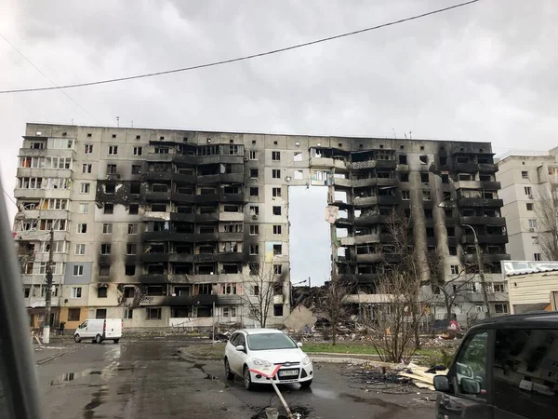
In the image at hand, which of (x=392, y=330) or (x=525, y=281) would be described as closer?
(x=392, y=330)

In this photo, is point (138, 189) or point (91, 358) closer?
point (91, 358)

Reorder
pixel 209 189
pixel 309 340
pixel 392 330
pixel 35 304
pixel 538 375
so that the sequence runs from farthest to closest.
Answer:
pixel 209 189 → pixel 35 304 → pixel 309 340 → pixel 392 330 → pixel 538 375

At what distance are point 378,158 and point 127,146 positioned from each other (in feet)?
129

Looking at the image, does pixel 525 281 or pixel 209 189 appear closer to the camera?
pixel 525 281

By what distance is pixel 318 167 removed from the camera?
68625mm

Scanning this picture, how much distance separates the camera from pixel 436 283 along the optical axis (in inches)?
2115

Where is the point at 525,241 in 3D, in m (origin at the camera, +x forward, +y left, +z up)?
(72.31, -40.69, -5.29)

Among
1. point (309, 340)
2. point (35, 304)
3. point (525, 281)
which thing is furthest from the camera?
point (35, 304)

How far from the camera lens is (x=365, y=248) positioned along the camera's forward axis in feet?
218

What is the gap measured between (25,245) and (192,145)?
26.4 meters

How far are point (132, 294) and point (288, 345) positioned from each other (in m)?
52.0

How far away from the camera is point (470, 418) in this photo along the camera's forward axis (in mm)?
4199

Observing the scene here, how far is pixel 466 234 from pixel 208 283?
40650mm

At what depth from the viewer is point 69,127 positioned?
6456cm

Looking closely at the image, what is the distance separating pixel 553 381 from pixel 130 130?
69.2m

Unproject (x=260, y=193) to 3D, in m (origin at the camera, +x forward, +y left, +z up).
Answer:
(67.00, 2.77, 2.48)

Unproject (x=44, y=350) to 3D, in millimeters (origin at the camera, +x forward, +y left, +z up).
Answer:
(28047, 15009, -9005)

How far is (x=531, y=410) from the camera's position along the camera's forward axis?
332 centimetres

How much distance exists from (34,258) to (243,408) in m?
55.7

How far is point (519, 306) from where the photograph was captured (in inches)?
904

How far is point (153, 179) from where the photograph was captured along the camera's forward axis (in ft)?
209

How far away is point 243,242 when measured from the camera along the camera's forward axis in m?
64.1
